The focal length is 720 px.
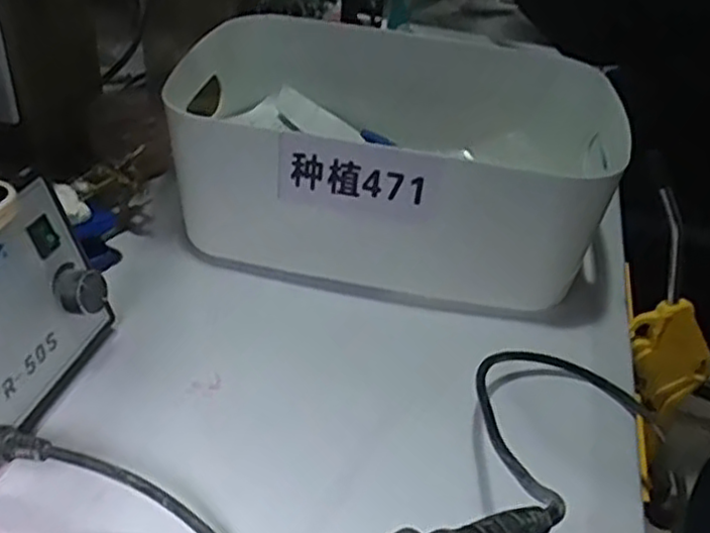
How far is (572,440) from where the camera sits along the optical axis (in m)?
0.410

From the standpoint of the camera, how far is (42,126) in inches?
20.70

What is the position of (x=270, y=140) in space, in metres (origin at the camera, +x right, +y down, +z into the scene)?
(-0.051, -0.076, 0.438)

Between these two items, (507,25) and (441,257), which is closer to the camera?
(441,257)

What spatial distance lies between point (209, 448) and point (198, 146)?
18.9cm

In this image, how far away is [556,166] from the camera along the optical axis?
0.569m

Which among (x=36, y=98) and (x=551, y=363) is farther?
(x=36, y=98)

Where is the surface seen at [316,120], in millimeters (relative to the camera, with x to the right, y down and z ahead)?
(-33, -123, 608)

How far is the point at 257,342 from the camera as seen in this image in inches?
17.58

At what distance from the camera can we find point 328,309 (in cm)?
47.7

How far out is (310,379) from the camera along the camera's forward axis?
0.433 meters

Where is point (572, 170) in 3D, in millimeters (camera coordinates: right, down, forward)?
(166, -74, 553)

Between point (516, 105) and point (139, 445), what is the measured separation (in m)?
0.375

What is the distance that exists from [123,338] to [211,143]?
0.131 m

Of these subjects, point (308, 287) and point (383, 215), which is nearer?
point (383, 215)

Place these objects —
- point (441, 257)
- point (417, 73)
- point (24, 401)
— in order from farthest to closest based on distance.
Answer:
point (417, 73), point (441, 257), point (24, 401)

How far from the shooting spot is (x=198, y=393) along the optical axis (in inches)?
16.48

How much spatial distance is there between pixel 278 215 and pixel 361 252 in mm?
59

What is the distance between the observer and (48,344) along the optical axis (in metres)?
0.393

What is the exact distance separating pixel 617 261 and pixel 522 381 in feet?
0.668

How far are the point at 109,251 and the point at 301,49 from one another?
22.2cm

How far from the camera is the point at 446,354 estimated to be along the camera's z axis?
0.463 m

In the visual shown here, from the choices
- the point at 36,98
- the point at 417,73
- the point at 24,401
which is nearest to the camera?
the point at 24,401
